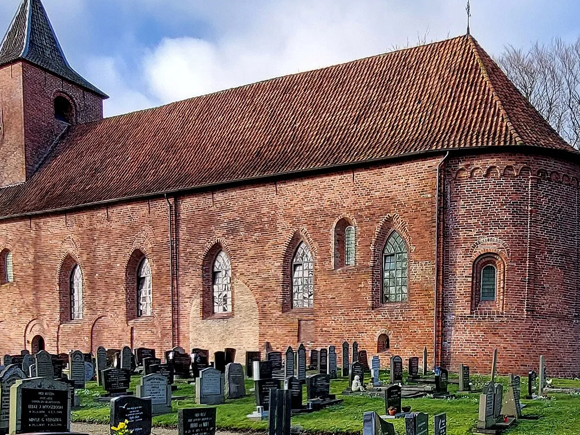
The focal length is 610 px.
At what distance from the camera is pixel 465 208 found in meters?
19.5

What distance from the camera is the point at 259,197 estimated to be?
22.8 meters

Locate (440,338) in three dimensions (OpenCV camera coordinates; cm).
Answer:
(468, 380, 1905)

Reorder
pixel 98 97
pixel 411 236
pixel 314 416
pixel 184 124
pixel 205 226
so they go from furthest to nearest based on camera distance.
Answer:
pixel 98 97 > pixel 184 124 > pixel 205 226 > pixel 411 236 > pixel 314 416

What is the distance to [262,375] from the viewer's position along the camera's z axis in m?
15.5

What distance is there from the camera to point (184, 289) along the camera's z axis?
23987 mm

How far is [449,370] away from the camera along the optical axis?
18804mm

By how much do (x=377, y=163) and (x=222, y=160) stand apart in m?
6.80

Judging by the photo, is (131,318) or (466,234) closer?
(466,234)

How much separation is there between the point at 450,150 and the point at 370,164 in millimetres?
2685

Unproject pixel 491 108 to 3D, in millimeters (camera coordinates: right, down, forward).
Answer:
(6555, -3531, 20639)

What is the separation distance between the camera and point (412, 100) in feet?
73.9

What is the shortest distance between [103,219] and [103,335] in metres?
5.07

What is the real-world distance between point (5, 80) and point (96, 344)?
46.5ft

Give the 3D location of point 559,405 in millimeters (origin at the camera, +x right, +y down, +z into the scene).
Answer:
(5840, 4084, 13257)

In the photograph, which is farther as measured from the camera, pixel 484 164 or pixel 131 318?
pixel 131 318

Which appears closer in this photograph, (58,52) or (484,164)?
(484,164)

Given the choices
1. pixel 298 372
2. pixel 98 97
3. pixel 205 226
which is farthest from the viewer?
pixel 98 97

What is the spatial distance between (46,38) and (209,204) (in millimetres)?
15591

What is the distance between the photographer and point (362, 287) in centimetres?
2068

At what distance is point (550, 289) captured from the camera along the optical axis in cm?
1910

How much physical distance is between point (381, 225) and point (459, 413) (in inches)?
369

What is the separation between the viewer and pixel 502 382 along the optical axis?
15.6 meters
